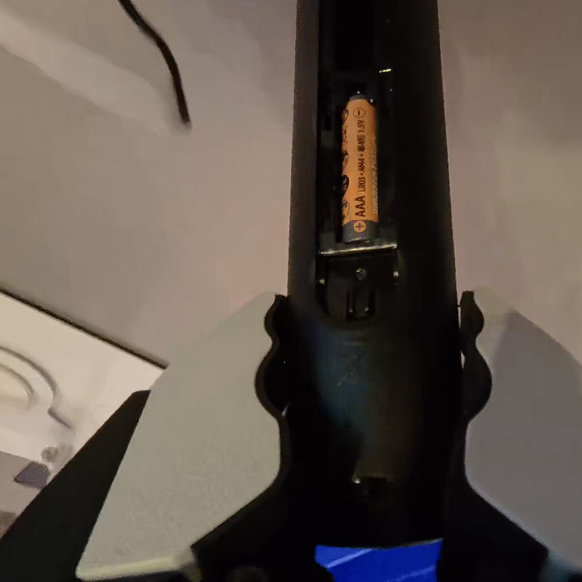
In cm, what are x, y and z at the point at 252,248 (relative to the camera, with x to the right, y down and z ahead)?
(-1.7, -2.1, 26.0)

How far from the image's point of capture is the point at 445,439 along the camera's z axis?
0.096m

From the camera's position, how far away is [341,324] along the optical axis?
0.342 feet

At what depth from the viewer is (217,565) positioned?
2.51 inches

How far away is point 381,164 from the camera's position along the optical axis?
0.116 metres

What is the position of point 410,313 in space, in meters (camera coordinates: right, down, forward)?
(0.028, 0.006, 0.102)

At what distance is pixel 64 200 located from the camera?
0.822 feet

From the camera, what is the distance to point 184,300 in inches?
11.36

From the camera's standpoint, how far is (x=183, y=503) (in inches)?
2.76

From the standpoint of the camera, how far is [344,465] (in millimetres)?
94

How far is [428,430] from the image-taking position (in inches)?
3.73
